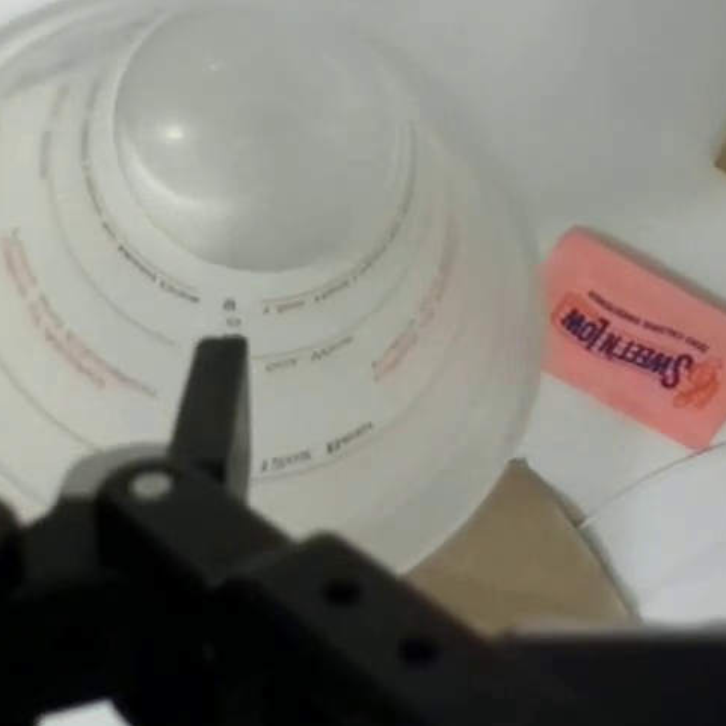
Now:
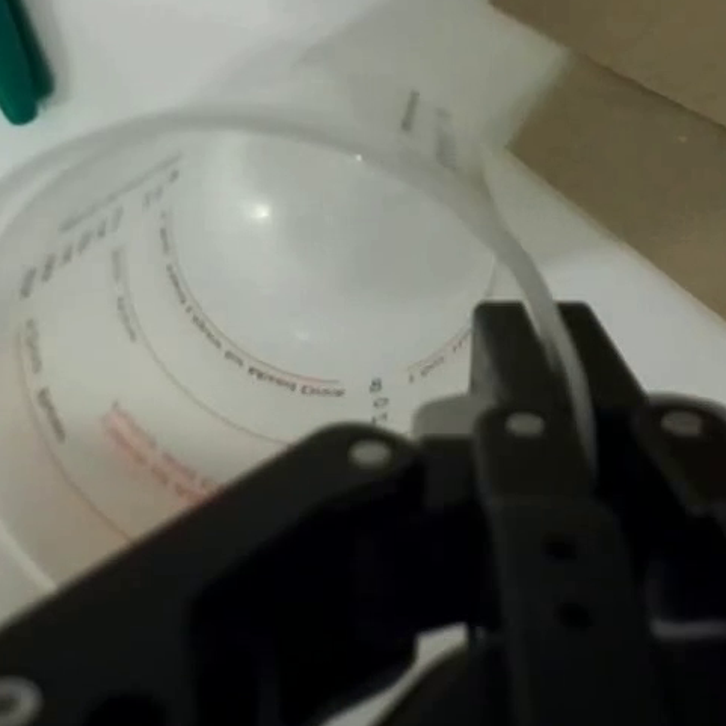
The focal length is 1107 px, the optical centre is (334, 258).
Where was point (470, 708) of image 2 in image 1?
on the gripper
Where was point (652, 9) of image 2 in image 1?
out of view
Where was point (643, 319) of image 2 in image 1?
out of view
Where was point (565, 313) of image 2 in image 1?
on the gripper
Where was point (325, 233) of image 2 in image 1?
out of view
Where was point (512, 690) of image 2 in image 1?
on the gripper
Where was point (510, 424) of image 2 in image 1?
on the gripper
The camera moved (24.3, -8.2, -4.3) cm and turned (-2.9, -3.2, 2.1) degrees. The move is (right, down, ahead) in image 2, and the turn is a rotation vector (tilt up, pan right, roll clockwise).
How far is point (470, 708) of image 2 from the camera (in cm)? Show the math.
In image 1: it moves with the camera, so can't triangulate
Estimated depth: about 8.7 cm
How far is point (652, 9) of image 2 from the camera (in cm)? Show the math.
In image 1: out of view, so can't triangulate
Estimated depth: about 23.5 cm
